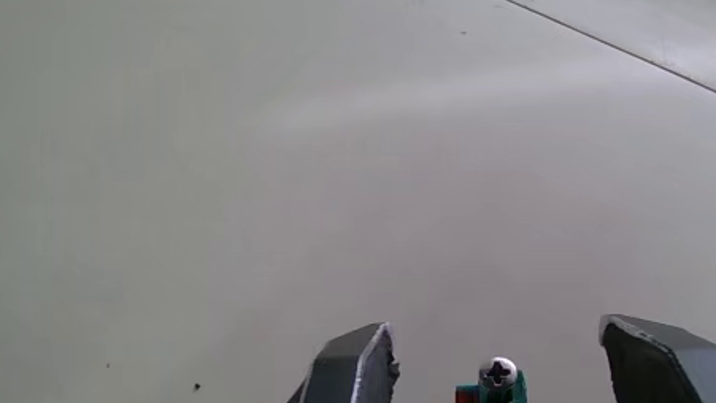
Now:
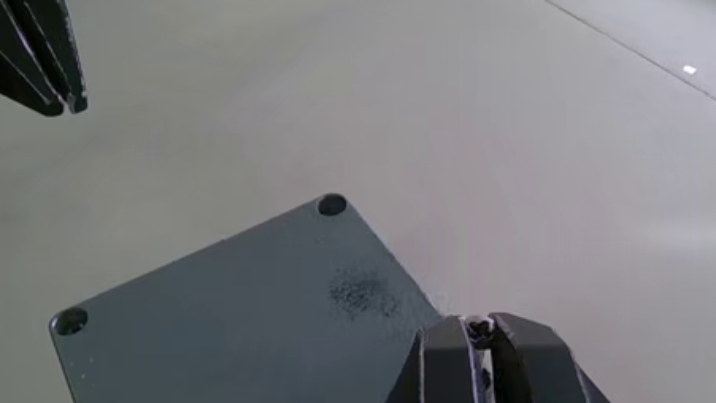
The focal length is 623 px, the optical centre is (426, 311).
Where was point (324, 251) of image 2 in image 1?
out of view
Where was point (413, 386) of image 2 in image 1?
on the gripper
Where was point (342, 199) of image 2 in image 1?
out of view
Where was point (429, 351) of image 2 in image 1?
on the gripper
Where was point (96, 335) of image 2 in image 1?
out of view
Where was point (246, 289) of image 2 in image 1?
out of view
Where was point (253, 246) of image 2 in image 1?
out of view
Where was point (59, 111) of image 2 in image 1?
out of view
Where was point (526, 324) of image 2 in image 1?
on the gripper
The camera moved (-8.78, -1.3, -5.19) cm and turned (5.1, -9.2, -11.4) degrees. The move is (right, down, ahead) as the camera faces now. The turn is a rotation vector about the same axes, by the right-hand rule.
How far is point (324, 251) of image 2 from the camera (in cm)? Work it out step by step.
Match in image 1: out of view, so can't triangulate
Depth ≈ 14.9 cm
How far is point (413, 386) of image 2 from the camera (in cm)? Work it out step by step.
Match in image 1: it moves with the camera, so can't triangulate
Depth ≈ 7.7 cm
